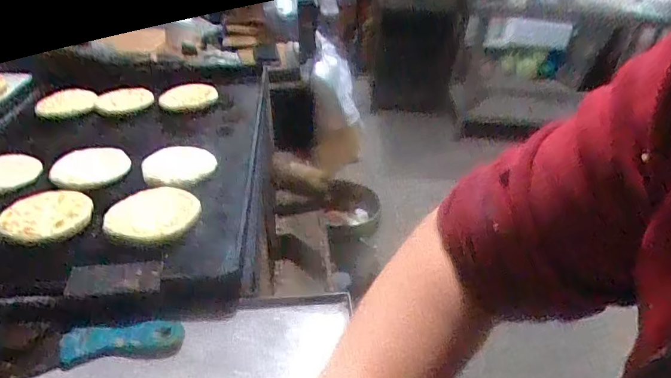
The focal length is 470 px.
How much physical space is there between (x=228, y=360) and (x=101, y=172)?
35.4cm

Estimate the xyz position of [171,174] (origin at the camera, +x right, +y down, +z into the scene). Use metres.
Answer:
(-0.240, -0.022, 0.686)

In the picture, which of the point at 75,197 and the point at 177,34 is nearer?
the point at 75,197

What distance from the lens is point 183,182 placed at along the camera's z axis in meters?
0.695

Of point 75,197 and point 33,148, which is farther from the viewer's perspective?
point 33,148

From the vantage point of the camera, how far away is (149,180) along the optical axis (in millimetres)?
682

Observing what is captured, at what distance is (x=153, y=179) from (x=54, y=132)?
0.373 metres

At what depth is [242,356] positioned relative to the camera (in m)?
0.763

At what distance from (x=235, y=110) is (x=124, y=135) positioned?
0.814 ft

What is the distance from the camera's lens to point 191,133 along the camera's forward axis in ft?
3.017

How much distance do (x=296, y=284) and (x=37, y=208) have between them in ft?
1.291

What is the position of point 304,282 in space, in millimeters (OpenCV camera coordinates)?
(-52, 157, 783)

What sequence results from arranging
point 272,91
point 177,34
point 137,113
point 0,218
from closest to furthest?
1. point 0,218
2. point 137,113
3. point 272,91
4. point 177,34

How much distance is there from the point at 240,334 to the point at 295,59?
1.711 ft

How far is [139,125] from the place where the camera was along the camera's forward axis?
90.8 cm

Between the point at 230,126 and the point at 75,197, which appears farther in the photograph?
the point at 230,126

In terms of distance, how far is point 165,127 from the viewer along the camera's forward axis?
908mm

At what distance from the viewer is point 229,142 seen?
92.9 cm

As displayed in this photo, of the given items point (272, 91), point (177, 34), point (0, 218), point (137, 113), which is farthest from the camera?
point (177, 34)

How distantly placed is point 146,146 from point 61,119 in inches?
6.22

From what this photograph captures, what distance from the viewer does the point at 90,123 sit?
904 millimetres

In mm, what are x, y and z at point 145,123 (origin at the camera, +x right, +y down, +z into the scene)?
(-367, -126, 903)

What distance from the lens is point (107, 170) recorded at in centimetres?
70.6
